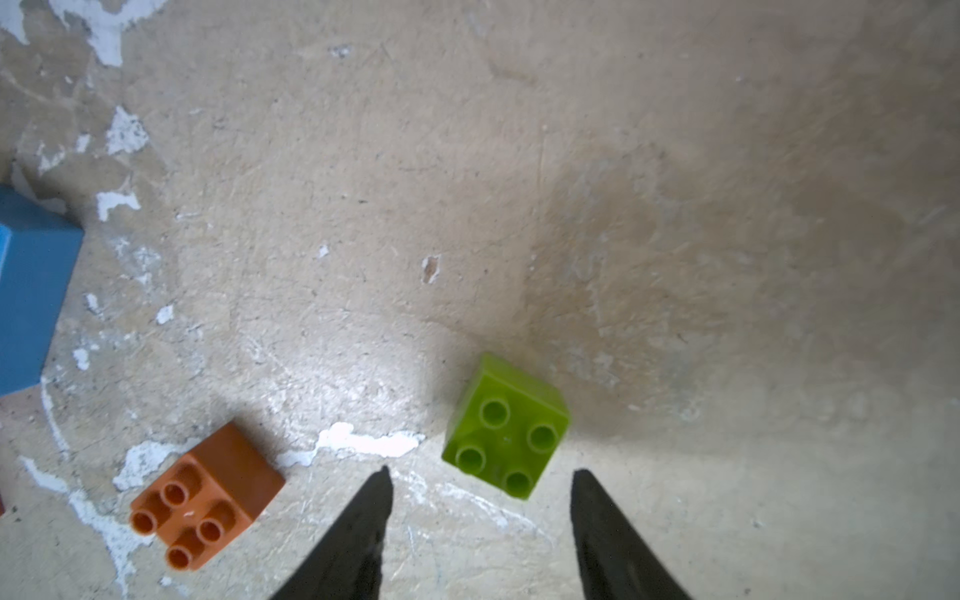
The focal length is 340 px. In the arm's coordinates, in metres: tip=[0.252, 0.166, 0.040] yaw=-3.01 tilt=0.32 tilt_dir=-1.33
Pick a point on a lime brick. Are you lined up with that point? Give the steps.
Lime brick: pixel (506, 428)
Where the gripper would land: (482, 429)
Error right in the picture ≈ 0.007 m
Error up in the picture ≈ 0.018 m
Picture right, in the arm's axes = (cos(yaw), sin(yaw)) = (cos(-3.01), sin(-3.01)) = (-0.991, -0.131)
Picture up, in the arm's axes = (-sin(yaw), cos(yaw)) = (0.131, -0.991)
Move = error right × picture right + error up × picture up = 0.007 × (-0.991, -0.131) + 0.018 × (0.131, -0.991) = (-0.005, -0.019) m
New position = tip + move = (0.252, 0.166) + (-0.005, -0.019) = (0.247, 0.147) m
Distance to move = √((-0.005)² + (-0.019)²) = 0.01965 m
Lined up (within 0.02 m)? 0.01965 < 0.02, so yes
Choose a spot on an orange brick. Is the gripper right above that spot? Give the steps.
Orange brick: pixel (208, 498)
Where the gripper would land: (482, 429)
Error right in the picture ≈ -0.093 m
Error up in the picture ≈ -0.018 m
Picture right, in the arm's axes = (cos(yaw), sin(yaw)) = (cos(-3.01), sin(-3.01)) = (-0.991, -0.131)
Picture up, in the arm's axes = (-sin(yaw), cos(yaw)) = (0.131, -0.991)
Move = error right × picture right + error up × picture up = -0.093 × (-0.991, -0.131) + (-0.018) × (0.131, -0.991) = (0.090, 0.030) m
New position = tip + move = (0.252, 0.166) + (0.090, 0.030) = (0.342, 0.196) m
Distance to move = √(0.090² + 0.030²) = 0.095 m
Lined up (within 0.02 m)? 0.095 ≥ 0.02, so no
